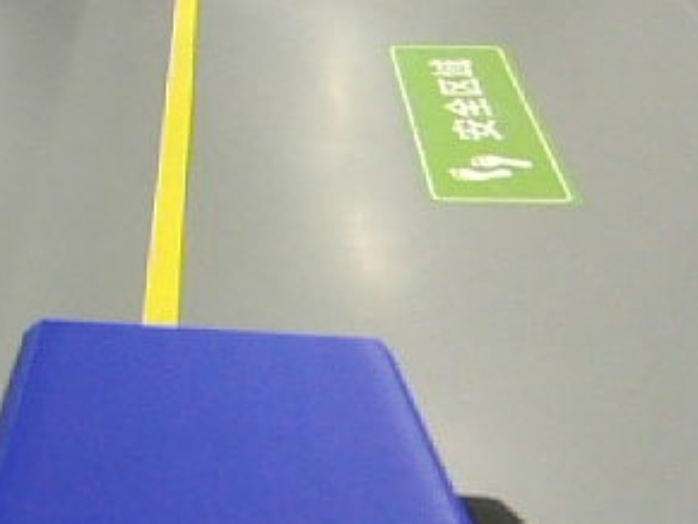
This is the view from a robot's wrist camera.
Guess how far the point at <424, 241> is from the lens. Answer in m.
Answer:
about 2.10 m
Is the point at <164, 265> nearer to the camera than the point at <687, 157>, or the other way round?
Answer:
the point at <164, 265>
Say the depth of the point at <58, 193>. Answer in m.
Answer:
about 2.15 m
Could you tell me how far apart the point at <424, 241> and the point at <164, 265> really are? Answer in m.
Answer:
about 0.46 m
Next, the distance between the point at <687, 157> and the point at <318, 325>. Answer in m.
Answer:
about 0.97 m
